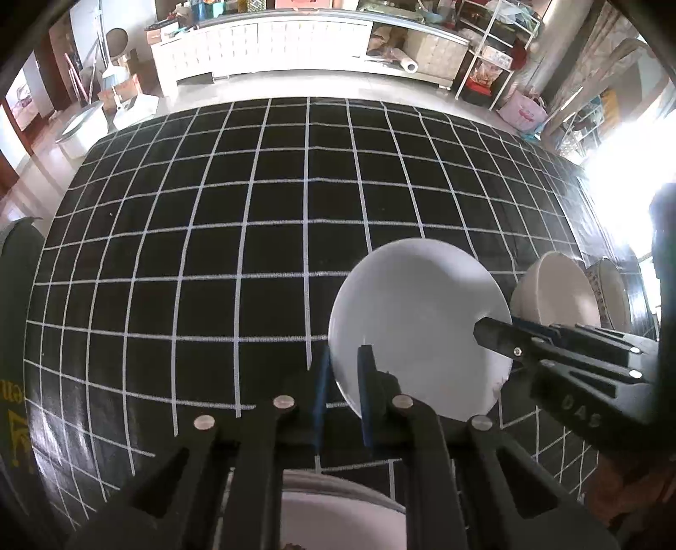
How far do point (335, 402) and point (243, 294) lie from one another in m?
0.10

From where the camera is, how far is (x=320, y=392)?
8.6cm

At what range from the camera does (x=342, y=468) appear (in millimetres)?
151

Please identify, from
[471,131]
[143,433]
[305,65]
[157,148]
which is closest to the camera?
[143,433]

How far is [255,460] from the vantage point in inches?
2.06

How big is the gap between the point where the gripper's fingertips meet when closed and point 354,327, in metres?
0.01

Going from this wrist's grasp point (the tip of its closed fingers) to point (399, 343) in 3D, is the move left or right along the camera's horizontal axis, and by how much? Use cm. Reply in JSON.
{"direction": "right", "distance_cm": 3.5}

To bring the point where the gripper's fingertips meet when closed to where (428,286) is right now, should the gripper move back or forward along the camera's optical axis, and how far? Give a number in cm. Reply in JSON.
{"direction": "forward", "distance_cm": 2.8}

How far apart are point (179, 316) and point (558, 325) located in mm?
284

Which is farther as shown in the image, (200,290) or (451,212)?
(451,212)

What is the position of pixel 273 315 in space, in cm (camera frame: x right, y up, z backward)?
(-5.0, -2.3, -18.5)

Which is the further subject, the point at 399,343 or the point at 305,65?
the point at 305,65

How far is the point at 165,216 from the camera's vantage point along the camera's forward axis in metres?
0.20

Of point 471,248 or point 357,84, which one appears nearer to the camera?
point 471,248

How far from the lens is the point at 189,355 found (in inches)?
6.46

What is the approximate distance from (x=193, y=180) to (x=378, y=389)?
254 millimetres

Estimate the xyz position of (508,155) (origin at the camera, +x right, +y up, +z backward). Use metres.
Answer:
(0.269, 0.206, -0.316)

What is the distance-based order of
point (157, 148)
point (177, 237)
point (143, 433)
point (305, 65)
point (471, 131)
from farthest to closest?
point (305, 65), point (471, 131), point (157, 148), point (177, 237), point (143, 433)

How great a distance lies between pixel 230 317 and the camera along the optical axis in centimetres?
17.9

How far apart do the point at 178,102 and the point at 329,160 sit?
1.32 meters

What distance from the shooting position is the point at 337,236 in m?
0.21

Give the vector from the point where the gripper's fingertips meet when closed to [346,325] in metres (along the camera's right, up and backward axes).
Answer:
(0.003, 0.013, -0.002)

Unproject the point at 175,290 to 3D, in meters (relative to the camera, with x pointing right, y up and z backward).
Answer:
(-0.135, -0.006, -0.179)

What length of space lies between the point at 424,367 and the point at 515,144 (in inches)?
17.25

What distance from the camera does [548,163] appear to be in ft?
1.13

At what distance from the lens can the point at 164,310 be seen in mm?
172

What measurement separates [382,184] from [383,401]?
21.6 cm
